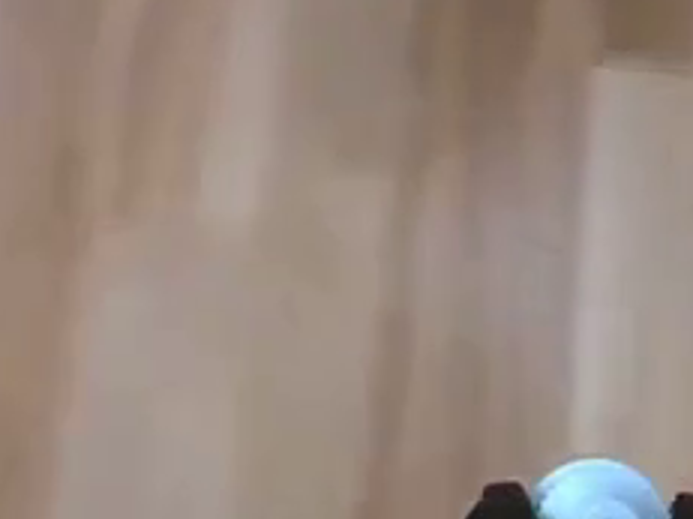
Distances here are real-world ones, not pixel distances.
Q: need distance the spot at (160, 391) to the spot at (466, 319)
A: 0.082 m
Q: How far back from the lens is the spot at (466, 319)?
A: 0.261 m
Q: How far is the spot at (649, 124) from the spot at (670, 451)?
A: 0.092 m
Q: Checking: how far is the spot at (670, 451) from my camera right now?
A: 0.249 m
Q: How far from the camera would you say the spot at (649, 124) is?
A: 0.270 m
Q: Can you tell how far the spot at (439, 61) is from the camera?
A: 0.278 m
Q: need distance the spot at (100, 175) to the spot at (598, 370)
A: 0.142 m
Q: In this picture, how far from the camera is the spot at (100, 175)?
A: 0.277 m
